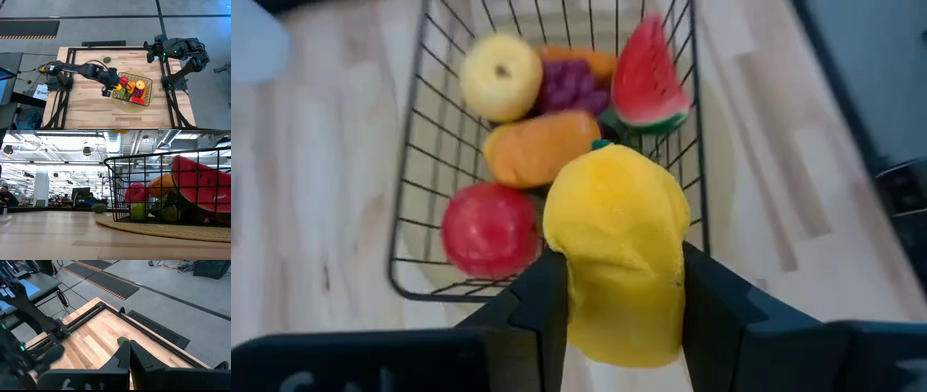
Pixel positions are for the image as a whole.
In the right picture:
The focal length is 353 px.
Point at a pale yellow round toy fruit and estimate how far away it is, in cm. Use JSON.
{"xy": [501, 75], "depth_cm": 30.4}
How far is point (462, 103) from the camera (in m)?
0.414
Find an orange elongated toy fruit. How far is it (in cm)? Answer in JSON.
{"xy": [541, 147], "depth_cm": 27.3}
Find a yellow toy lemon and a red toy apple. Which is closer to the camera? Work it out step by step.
Yellow toy lemon: at (619, 250), depth ≈ 8.9 cm
Red toy apple: at (490, 228), depth ≈ 27.4 cm
Compare the depths: 8.9 < 27.4
Closer: yellow toy lemon
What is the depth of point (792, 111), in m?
0.376
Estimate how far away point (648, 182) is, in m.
0.096
